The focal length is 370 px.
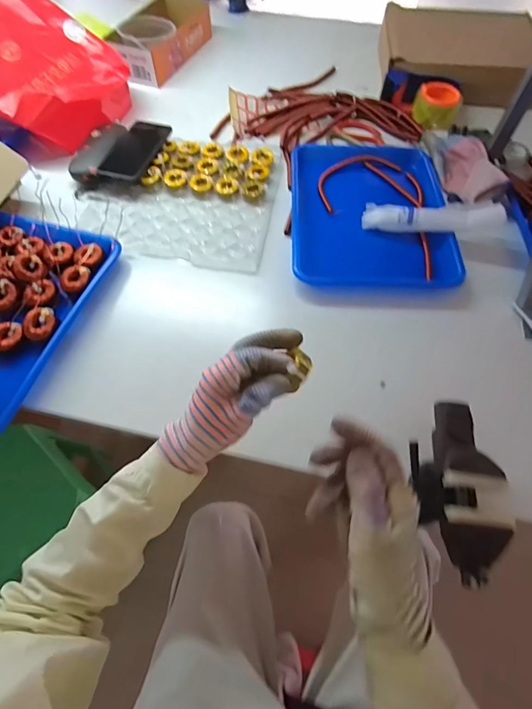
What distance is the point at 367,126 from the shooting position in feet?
2.461

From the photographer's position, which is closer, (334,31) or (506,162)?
(506,162)

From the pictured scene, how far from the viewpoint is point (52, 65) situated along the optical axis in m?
0.717

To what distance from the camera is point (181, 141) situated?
0.696 meters

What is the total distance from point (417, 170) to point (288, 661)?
3.143 ft

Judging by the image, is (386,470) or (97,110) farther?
(97,110)

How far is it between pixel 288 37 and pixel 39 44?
610 millimetres

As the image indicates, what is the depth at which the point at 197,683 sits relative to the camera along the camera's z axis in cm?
50.4

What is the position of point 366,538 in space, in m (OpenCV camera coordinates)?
(0.073, 0.133, 0.271)

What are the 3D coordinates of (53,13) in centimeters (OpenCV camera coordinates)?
(-40.8, -65.5, 71.9)

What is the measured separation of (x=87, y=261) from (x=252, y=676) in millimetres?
617

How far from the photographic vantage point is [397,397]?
0.580 m

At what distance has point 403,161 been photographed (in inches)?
26.53

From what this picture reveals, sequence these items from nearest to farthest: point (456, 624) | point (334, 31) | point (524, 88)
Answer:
point (524, 88), point (456, 624), point (334, 31)

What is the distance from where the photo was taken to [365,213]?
601 mm

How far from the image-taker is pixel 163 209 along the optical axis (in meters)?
0.635

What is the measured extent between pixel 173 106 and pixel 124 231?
40.1 centimetres

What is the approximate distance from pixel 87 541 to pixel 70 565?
21 millimetres

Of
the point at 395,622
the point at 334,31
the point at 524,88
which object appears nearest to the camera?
the point at 395,622

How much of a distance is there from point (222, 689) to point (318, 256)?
61.5 centimetres

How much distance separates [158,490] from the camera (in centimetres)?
32.9

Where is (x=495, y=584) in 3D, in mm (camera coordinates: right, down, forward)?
(521, 522, 850)

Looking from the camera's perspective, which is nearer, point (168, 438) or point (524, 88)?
point (168, 438)
